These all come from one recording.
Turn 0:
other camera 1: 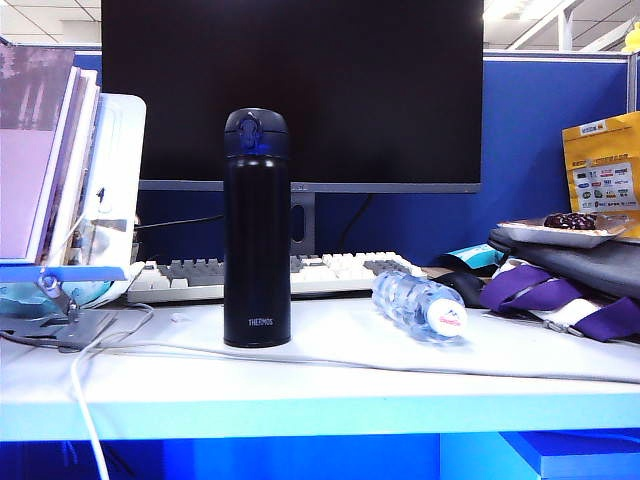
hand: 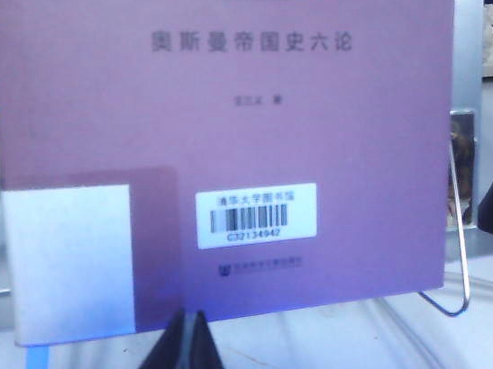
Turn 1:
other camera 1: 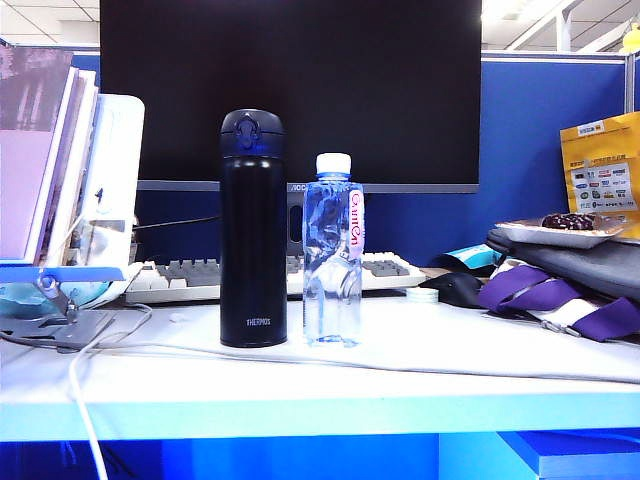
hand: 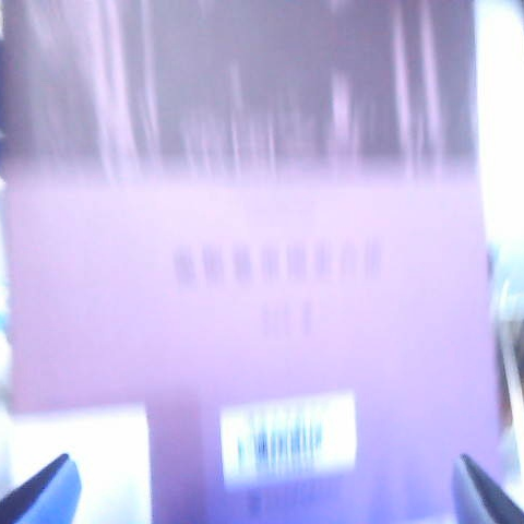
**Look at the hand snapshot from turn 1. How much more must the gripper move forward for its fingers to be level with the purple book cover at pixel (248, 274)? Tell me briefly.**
63 mm.

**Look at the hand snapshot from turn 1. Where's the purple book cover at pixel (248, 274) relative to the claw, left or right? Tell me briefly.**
Hmm, left.

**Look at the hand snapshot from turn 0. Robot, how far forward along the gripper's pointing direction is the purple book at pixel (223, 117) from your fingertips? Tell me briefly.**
The purple book at pixel (223, 117): 52 mm.

